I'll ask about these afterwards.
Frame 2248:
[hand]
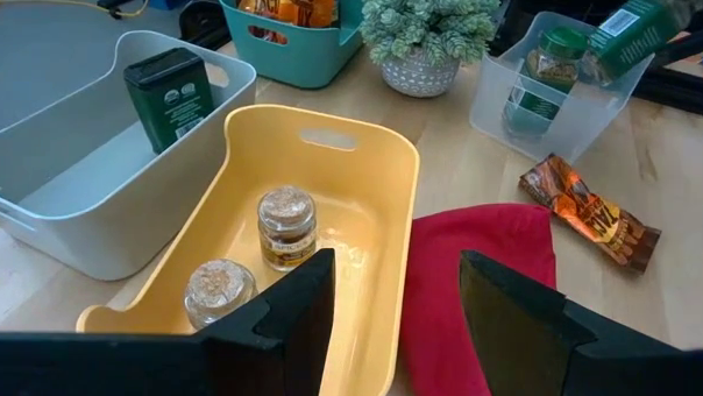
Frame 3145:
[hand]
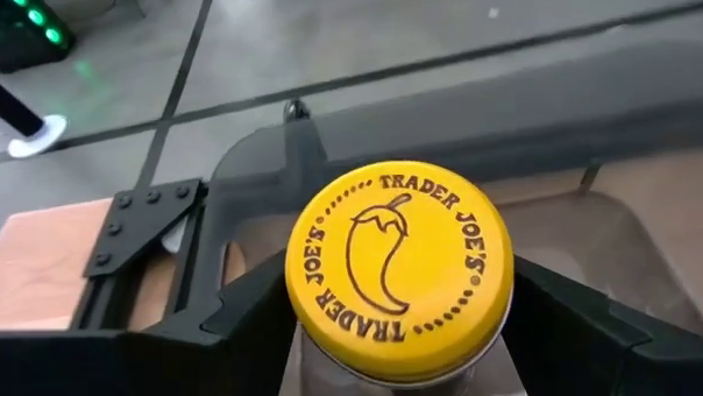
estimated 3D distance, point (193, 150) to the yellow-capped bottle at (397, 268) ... 174.3 centimeters
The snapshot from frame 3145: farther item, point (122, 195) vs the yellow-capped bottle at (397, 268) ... point (122, 195)
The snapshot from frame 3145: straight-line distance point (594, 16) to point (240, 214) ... 197.3 centimeters
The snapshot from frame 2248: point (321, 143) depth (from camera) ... 29.7 centimeters
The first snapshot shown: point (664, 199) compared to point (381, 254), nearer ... point (381, 254)
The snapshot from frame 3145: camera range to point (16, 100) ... 175.5 centimeters
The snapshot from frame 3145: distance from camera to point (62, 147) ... 188.7 centimeters
